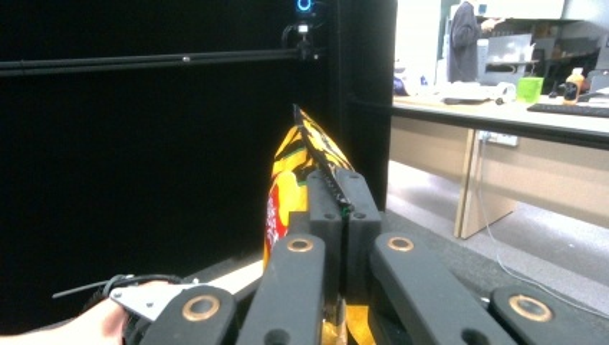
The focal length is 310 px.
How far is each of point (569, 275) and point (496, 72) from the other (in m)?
3.98

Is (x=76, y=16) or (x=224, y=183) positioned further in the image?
(x=224, y=183)

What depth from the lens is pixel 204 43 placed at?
1185 millimetres

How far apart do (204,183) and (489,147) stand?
134.5 cm

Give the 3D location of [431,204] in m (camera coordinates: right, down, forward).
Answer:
(0.895, 0.222, 2.194)

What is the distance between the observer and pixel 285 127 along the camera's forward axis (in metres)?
1.47

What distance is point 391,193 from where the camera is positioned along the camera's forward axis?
7.860 feet

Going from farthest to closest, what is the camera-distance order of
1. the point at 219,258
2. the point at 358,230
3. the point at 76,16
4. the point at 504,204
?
1. the point at 504,204
2. the point at 219,258
3. the point at 76,16
4. the point at 358,230

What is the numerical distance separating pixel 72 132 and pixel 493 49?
5200 mm

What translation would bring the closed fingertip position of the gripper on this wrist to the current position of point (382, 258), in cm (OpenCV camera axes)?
(0.8, 1.2, -4.4)

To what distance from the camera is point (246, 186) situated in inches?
56.50

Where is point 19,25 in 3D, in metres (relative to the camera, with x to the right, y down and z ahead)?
(-0.813, -0.423, 0.889)

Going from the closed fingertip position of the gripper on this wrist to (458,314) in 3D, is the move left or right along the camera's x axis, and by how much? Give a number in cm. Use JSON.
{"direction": "right", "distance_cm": 1.7}

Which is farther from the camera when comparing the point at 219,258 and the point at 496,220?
the point at 496,220

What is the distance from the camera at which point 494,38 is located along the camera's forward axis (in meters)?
4.45

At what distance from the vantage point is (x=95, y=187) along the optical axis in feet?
3.59

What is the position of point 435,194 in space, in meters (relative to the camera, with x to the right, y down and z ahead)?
(0.985, 0.161, 2.335)

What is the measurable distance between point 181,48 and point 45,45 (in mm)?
397

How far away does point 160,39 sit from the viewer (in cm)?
109.6

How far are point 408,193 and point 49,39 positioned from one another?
2199 mm

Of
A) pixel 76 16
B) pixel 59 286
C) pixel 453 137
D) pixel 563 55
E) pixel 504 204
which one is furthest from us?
pixel 563 55

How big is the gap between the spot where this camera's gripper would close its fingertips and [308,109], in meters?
1.43

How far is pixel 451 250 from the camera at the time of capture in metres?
1.67

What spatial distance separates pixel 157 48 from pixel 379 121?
94.9 cm

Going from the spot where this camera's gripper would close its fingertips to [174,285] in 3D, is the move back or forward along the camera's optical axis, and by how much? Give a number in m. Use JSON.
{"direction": "forward", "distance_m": 0.198}

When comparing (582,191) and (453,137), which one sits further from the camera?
(453,137)

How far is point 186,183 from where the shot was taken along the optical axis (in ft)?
4.17
